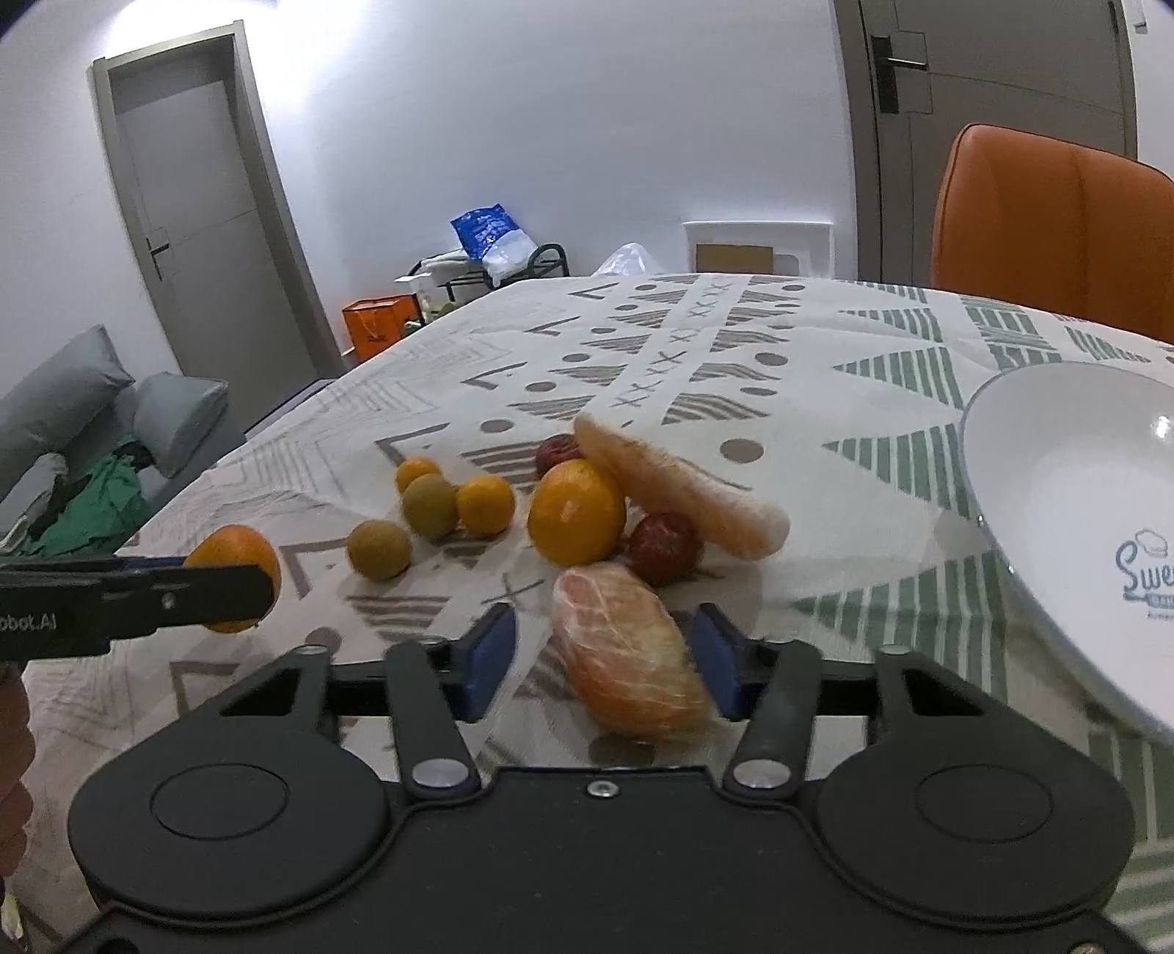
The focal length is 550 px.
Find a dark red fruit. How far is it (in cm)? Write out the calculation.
Pixel: (666, 544)
Edge pixels: (628, 559), (699, 535)
Apparent size = sqrt((699 - 628)^2 + (559 - 535)^2) = 75 px
Real size: about 2.5 cm
Depth = focal length * real size / apparent size = 550 * 2.5 / 75 = 18.3 cm
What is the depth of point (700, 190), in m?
1.486
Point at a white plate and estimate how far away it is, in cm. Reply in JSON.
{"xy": [1065, 448], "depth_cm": 17.4}
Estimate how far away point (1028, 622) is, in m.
0.134
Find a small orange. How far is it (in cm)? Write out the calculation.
Pixel: (577, 511)
Edge pixels: (562, 565), (593, 464)
Apparent size = sqrt((593 - 562)^2 + (565 - 464)^2) = 106 px
Real size: about 3.7 cm
Depth = focal length * real size / apparent size = 550 * 3.7 / 106 = 19.2 cm
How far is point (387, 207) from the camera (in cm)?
204.4
